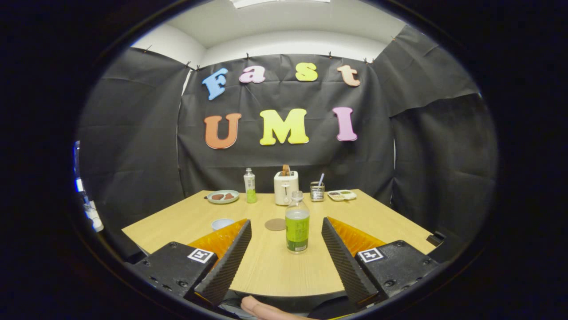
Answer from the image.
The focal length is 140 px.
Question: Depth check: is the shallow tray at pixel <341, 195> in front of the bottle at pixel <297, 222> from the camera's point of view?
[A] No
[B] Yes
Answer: A

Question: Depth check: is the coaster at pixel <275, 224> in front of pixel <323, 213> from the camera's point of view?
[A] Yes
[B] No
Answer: A

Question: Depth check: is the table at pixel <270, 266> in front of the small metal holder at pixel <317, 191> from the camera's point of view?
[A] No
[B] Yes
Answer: B

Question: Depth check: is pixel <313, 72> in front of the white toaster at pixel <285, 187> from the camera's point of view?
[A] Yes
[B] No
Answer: B

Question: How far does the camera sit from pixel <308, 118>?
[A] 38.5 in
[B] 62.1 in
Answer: A

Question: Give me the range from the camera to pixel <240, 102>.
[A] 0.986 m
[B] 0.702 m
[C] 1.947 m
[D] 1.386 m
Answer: A

